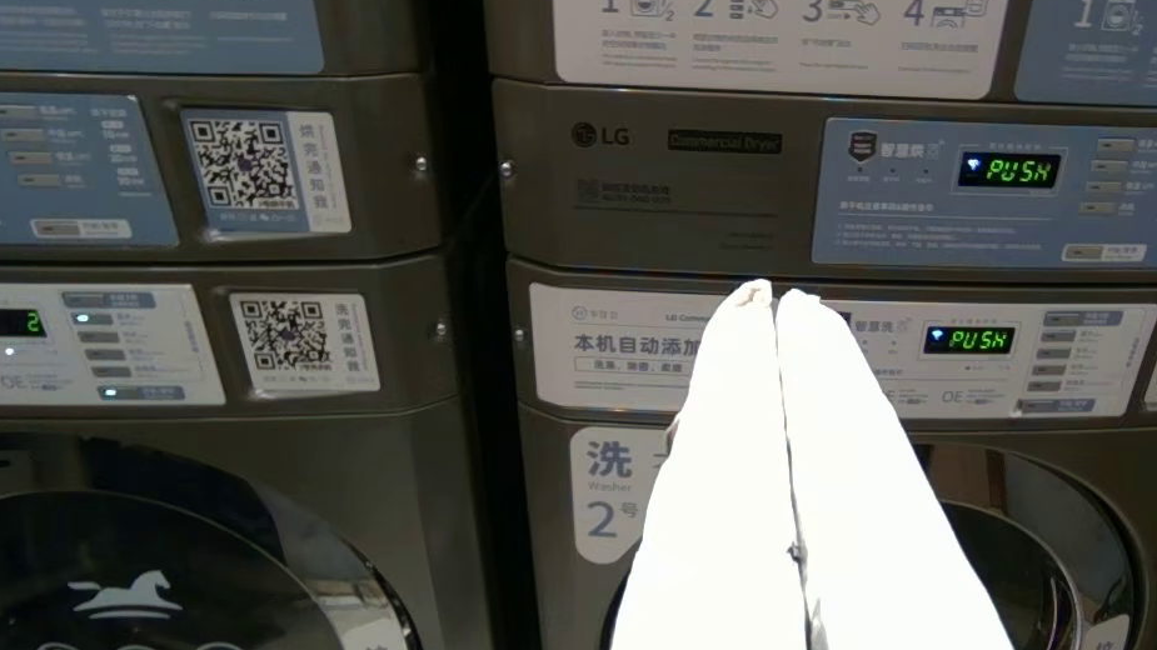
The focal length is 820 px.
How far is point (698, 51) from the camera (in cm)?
52.4
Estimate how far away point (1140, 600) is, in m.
0.812
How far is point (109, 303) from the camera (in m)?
0.594
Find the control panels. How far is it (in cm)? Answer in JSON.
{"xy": [1011, 193], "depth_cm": 57.4}
